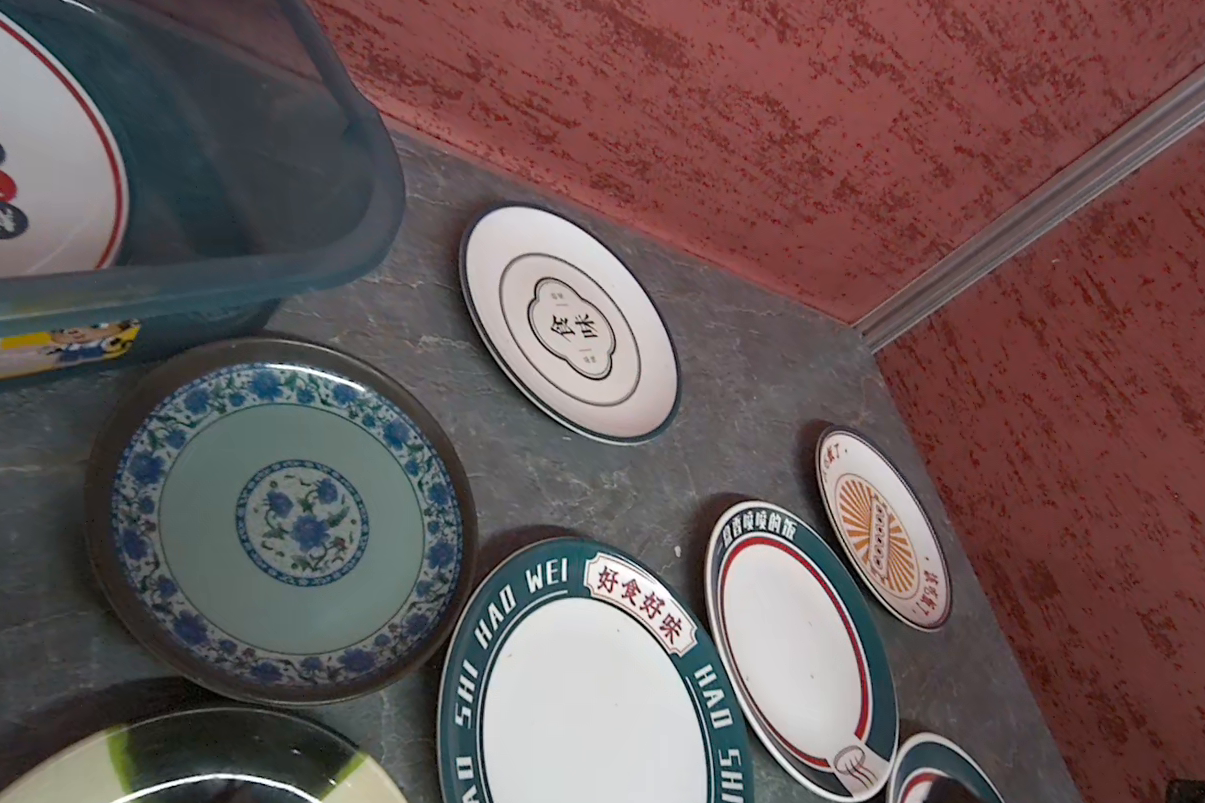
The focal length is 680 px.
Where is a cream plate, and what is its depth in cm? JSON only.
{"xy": [566, 317], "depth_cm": 46.4}
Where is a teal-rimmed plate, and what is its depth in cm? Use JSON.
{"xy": [592, 742], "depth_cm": 32.0}
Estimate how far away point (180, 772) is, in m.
0.211
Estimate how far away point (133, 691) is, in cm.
22.4
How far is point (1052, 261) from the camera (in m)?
0.756
